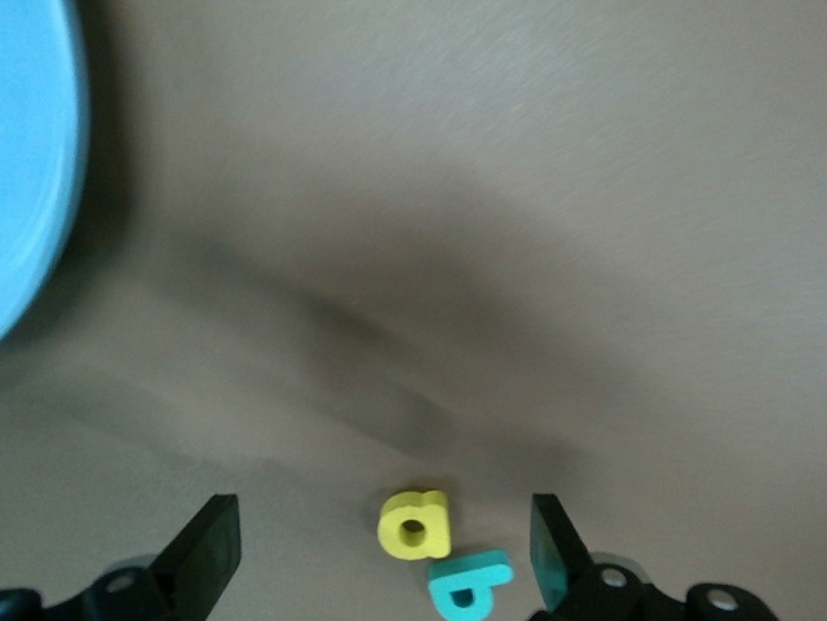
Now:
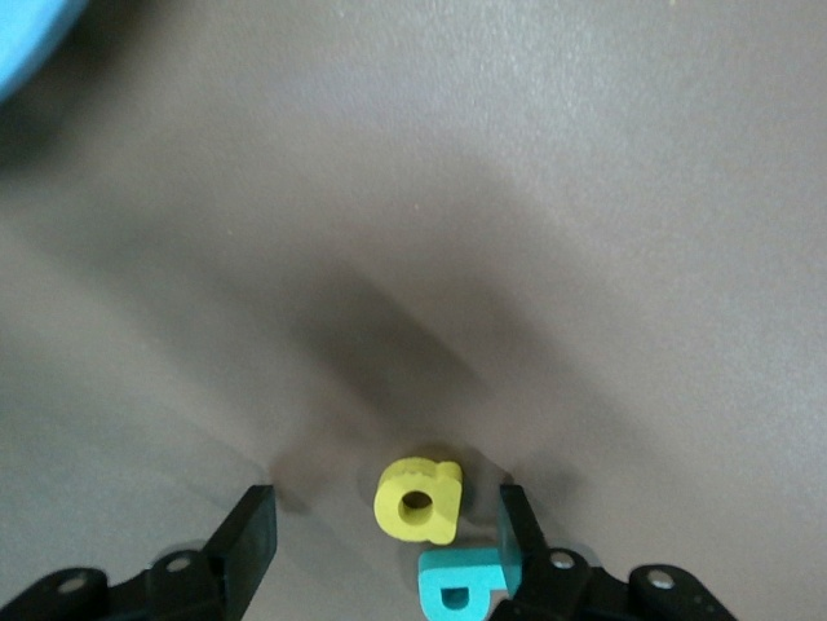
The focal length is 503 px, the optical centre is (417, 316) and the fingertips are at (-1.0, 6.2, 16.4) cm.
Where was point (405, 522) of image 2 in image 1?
[407, 545]
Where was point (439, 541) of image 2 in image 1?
[439, 555]
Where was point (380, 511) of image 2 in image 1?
[383, 538]
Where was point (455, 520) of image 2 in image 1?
[447, 537]
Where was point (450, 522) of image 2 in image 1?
[442, 540]
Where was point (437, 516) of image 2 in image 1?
[431, 537]
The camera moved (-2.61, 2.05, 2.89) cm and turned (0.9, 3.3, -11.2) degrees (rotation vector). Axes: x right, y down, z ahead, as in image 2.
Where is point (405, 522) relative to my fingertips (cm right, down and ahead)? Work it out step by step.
In image 1: (407, 545)
Lens distortion: small
Without the rotation = (407, 545) rotated by (-0.9, -3.3, 11.2) degrees = (332, 547)
Shift in x = 332 − 405 = -73 px
Pixels from centre = 332 − 417 = -85 px
Depth = (focal length × move right − pixels from centre × move ahead) / shift = (503 × (-2.61) − (-85) × 2.89) / (-73) = (-1312.83 − (-245.65)) / (-73) = -1067.18 / (-73) = 14.6 cm
Right of the camera = (x − centre x) × depth / focal length = (405 − 417) × 14.6 / 503 = -0.3 cm
Down from the camera = (y − centre y) × depth / focal length = (522 − 316) × 14.6 / 503 = 6.0 cm
Offset = (right, down, depth) − fingertips = (-0.3, 6.0, 14.6) − (-1.0, 6.2, 16.4) = (0.7, -0.2, -1.8) cm
Between the fingers? yes
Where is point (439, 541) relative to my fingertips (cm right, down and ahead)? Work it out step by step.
In image 1: (439, 555)
Lens distortion: small
Without the rotation = (439, 555) rotated by (-0.9, -3.3, 11.2) degrees = (362, 562)
Shift in x = 362 − 439 = -77 px
Pixels from centre = 362 − 417 = -55 px
Depth = (focal length × move right − pixels from centre × move ahead) / shift = (503 × (-2.61) − (-55) × 2.89) / (-77) = (-1312.83 − (-158.95)) / (-77) = -1153.88 / (-77) = 15.0 cm
Right of the camera = (x − centre x) × depth / focal length = (439 − 417) × 15.0 / 503 = 0.7 cm
Down from the camera = (y − centre y) × depth / focal length = (541 − 316) × 15.0 / 503 = 6.7 cm
Offset = (right, down, depth) − fingertips = (0.7, 6.7, 15.0) − (-1.0, 6.2, 16.4) = (1.7, 0.5, -1.4) cm
Between the fingers? yes
